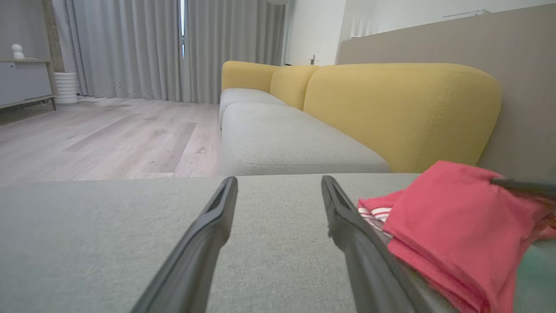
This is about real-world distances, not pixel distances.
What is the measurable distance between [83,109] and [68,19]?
4.838ft

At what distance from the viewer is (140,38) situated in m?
2.880

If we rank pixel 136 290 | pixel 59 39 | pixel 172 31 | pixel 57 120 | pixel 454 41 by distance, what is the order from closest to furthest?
1. pixel 136 290
2. pixel 454 41
3. pixel 57 120
4. pixel 59 39
5. pixel 172 31

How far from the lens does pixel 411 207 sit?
28.3cm

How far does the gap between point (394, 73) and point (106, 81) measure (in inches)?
148.09

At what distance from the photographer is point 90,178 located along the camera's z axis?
1.017 metres

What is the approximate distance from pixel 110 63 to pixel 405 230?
3.974 m

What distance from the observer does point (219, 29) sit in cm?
304.5

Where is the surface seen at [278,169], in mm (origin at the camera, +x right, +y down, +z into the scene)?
(2, 12, 593)

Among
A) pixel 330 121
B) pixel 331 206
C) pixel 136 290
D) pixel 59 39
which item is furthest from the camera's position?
pixel 59 39

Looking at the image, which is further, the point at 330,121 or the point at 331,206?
the point at 330,121

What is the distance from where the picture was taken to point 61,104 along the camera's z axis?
231.5 cm

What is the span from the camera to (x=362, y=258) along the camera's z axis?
0.066m

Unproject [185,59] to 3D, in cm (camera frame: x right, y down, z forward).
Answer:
(-136.8, -157.4, 310.6)

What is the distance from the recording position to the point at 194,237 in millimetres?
68

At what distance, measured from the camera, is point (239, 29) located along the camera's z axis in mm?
3105

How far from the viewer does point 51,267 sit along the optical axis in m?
0.187

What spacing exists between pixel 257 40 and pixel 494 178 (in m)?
3.564

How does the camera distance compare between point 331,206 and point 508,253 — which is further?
point 508,253

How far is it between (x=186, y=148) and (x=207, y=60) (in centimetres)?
226.0

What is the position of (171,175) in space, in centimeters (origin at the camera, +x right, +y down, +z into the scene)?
(-57.1, 5.4, 113.3)

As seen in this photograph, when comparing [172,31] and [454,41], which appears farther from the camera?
[172,31]

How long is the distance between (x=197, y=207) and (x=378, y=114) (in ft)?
2.603
